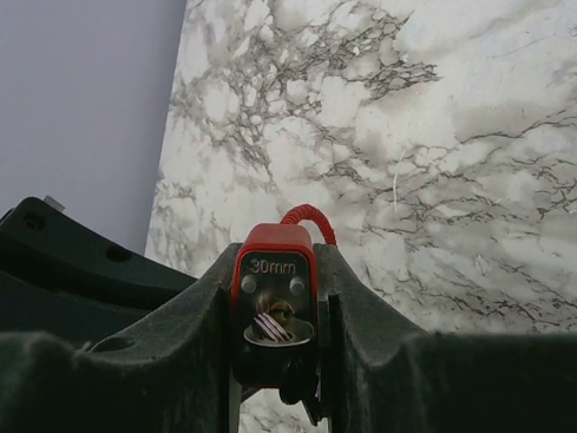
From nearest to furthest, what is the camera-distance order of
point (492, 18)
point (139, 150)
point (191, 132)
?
point (492, 18) → point (191, 132) → point (139, 150)

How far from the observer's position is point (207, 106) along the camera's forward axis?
1.962 feet

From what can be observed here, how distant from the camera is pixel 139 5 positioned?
71.2cm

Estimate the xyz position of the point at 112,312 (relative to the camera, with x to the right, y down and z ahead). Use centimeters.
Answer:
(-6.0, 3.3, 16.3)

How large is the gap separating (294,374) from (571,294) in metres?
0.160

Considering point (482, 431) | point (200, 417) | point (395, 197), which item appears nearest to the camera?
point (482, 431)

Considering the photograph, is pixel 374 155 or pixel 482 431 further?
pixel 374 155

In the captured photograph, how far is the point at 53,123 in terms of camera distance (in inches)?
27.27

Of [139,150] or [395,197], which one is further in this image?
[139,150]

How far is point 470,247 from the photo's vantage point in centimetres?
25.3

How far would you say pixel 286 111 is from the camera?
1.415 ft

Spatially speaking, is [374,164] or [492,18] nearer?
[492,18]

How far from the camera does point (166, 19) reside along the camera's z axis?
0.737 meters

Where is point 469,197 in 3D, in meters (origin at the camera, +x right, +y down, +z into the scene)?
(0.101, -0.011, 0.255)

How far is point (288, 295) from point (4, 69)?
0.701 m

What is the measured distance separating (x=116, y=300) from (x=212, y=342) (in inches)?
3.74

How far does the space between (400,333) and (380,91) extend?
273 mm

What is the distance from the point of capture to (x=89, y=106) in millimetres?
712

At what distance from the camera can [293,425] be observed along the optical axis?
0.382 m

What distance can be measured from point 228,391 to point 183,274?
8.0 centimetres

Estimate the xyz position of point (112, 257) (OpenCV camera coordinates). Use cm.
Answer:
(-6.8, 1.6, 18.2)

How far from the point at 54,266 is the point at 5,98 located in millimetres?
606

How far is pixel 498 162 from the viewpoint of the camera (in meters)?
0.242
